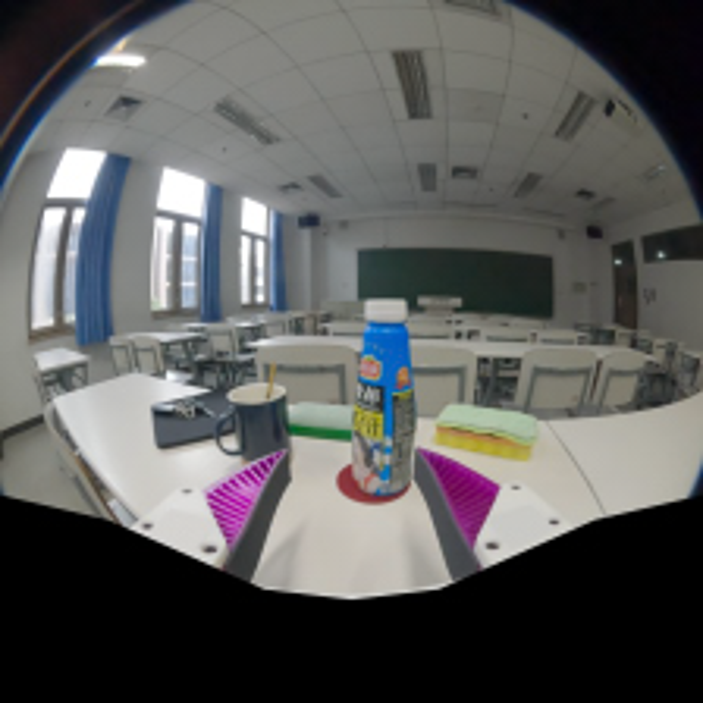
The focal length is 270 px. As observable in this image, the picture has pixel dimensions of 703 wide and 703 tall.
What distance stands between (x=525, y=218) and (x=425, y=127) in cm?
455.6

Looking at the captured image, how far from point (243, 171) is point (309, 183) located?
1361mm

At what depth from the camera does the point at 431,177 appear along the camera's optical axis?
415.5 centimetres

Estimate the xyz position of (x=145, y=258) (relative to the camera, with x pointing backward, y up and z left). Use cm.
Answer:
(-281.7, 126.2, 284.1)

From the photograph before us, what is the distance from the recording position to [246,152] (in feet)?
9.679

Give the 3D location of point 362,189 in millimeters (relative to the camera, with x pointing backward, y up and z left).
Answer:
(-4868, 3235, -216)

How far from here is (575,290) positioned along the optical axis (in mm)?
5235

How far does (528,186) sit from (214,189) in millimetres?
5850

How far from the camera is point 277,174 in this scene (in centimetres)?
389.5

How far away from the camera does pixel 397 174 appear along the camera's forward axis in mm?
4152

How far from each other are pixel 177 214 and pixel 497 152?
5066 millimetres

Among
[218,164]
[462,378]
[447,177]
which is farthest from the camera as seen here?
[447,177]

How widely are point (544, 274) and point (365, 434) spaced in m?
7.065

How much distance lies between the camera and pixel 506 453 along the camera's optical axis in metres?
0.358

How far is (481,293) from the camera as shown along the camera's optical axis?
18.741ft

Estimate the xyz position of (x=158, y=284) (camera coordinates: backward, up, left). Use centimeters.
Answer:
(-326.4, 99.3, 289.1)

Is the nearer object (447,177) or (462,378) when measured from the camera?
(462,378)

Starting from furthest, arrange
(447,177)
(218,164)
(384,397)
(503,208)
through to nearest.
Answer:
(503,208) → (447,177) → (218,164) → (384,397)

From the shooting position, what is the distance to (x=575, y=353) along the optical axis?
39.77 inches

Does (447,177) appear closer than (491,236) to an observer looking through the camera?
Yes

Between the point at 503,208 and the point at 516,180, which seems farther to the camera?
the point at 503,208

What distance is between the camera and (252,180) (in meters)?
3.937

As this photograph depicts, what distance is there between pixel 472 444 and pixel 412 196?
5.999 metres
